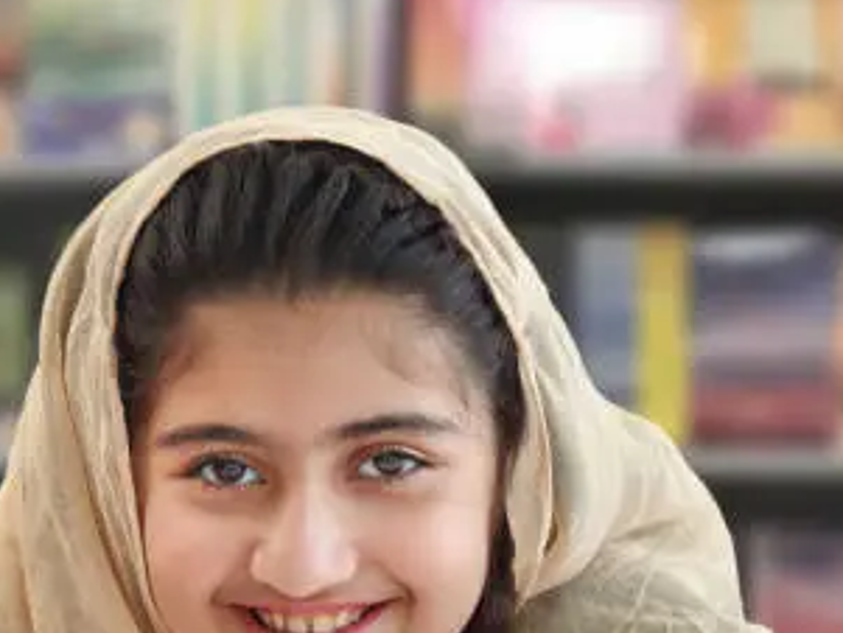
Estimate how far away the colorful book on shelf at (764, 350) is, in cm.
243.6
